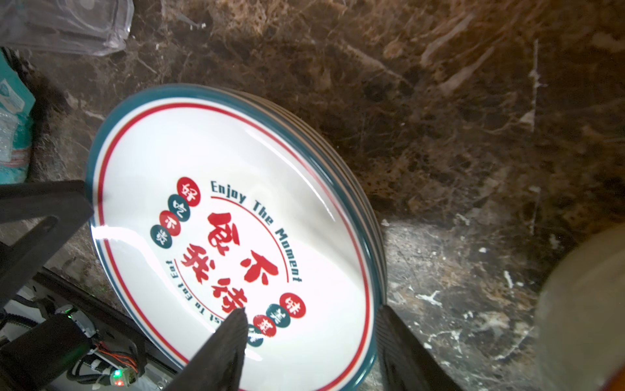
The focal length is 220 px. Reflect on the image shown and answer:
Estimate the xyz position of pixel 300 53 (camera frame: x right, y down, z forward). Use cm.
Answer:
(-0.6, -7.1, 11.8)

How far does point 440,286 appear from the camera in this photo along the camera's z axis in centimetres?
13.2

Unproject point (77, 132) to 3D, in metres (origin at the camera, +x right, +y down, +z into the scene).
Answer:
(-0.209, -0.051, 0.194)

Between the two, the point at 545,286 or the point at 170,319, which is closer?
the point at 545,286

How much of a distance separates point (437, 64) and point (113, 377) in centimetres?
44.8

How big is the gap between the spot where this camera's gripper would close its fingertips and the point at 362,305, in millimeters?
30

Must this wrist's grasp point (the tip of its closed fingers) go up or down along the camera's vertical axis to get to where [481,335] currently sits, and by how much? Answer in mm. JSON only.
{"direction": "down", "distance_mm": 30}

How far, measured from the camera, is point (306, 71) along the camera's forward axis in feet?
0.39

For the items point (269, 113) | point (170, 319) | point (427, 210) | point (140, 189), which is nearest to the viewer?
point (269, 113)

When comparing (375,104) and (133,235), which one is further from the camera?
(133,235)

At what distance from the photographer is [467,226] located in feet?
0.39

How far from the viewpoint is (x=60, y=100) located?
0.19 meters

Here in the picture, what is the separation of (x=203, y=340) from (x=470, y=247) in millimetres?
199

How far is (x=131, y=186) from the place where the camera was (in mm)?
144

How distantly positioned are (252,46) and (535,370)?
242 mm

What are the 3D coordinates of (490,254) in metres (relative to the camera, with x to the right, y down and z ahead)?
(0.096, 0.031, 0.118)

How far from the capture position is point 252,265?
14.1 cm

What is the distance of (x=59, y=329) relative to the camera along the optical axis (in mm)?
262

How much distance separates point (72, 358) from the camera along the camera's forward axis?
0.27 m

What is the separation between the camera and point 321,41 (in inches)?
4.46

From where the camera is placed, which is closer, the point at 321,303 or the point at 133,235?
the point at 321,303

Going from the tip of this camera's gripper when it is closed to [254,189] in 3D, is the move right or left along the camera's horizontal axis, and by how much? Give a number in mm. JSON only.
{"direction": "left", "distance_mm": 31}

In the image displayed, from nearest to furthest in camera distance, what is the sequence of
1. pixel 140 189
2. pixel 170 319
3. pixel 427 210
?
pixel 427 210 < pixel 140 189 < pixel 170 319

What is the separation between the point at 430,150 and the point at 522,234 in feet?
0.20

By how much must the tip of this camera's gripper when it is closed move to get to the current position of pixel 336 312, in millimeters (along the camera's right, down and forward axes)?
(14, 12, 29)

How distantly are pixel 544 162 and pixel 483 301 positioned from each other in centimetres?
7.7
